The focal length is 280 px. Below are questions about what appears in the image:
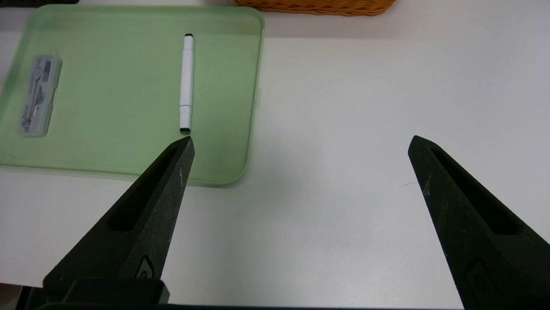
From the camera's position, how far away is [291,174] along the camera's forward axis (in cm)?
35.7

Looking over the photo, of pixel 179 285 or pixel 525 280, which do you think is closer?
pixel 525 280

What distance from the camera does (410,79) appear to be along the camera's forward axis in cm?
38.0

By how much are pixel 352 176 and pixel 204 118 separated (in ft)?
0.69

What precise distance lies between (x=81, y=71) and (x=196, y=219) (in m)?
0.29

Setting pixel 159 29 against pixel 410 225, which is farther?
pixel 159 29

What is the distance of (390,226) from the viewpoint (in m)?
0.33

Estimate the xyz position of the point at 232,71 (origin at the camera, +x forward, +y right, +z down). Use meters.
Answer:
(0.404, -0.061, -0.120)

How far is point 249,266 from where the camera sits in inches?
13.00

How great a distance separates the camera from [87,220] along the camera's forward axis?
0.36m

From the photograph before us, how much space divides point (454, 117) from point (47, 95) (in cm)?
56.4

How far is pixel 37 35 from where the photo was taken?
1.479ft

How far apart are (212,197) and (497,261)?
0.32 m

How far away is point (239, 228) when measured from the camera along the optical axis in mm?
343

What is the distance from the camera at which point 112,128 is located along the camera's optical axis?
394 mm

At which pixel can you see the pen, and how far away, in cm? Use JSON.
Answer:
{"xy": [186, 83], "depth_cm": 38.8}

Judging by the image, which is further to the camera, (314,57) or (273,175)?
(314,57)

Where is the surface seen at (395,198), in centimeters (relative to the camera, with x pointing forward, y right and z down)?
(33.8, 14.5, 5.2)
